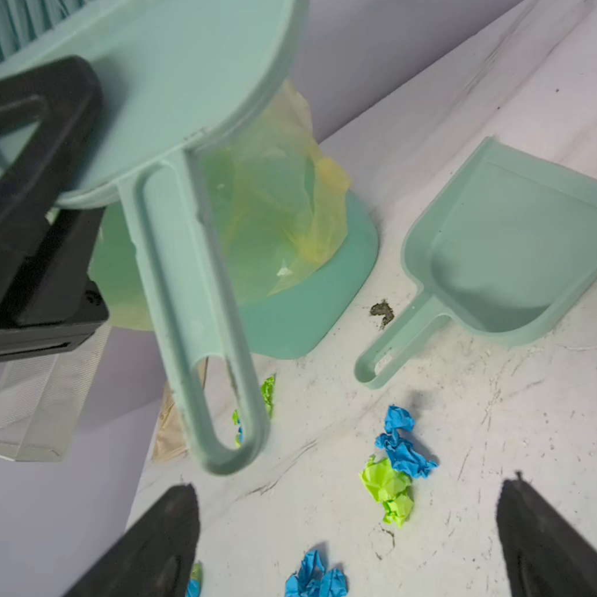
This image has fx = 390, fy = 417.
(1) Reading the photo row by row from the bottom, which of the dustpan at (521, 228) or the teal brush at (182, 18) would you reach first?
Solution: The dustpan.
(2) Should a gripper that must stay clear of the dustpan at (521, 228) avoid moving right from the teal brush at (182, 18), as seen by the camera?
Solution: Yes.
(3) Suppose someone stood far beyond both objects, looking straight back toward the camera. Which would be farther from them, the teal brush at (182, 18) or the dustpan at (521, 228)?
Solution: The teal brush.
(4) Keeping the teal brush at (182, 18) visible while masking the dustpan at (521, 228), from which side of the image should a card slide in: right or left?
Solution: Right.
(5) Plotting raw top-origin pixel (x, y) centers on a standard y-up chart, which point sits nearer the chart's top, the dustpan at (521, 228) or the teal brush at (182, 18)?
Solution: The dustpan.
